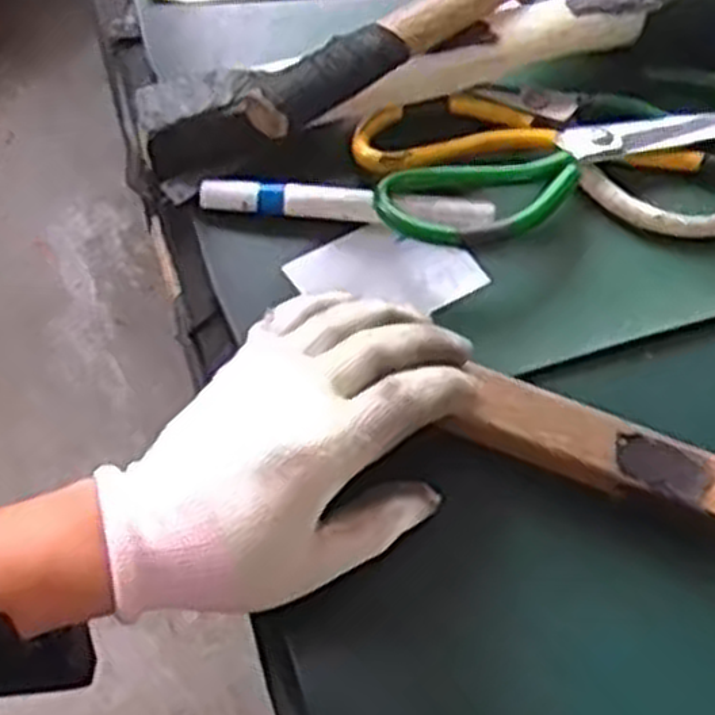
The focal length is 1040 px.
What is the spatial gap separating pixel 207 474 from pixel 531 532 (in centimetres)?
14.0

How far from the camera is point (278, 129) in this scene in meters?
0.47

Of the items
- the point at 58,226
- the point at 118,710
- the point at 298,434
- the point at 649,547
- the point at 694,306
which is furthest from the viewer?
the point at 58,226

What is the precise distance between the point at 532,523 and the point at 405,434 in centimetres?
7.8

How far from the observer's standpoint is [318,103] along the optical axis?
1.629 ft

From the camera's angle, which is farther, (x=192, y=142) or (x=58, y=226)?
(x=58, y=226)

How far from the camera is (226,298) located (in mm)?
506

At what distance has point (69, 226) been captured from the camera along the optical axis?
148.1 cm

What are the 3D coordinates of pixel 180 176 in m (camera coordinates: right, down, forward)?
(-0.090, -0.093, 0.526)

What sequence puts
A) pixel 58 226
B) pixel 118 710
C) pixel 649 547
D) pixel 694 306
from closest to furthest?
pixel 649 547
pixel 694 306
pixel 118 710
pixel 58 226

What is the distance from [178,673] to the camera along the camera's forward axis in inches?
46.17

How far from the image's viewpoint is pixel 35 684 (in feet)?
1.49

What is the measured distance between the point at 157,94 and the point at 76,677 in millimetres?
283

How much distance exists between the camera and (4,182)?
150.6 cm

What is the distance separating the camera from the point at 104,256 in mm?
1451

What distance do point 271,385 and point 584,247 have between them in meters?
0.18

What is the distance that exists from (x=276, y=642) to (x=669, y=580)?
0.16 metres

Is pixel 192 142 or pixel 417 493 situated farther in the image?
pixel 192 142

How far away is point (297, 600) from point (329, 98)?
0.765ft

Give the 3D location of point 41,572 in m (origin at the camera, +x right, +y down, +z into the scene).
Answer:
(-0.125, 0.085, 0.403)

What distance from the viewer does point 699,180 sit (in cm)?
54.7

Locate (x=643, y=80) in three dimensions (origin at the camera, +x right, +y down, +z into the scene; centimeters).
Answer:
(15.3, -14.9, 58.0)

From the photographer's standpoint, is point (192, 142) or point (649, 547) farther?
point (192, 142)
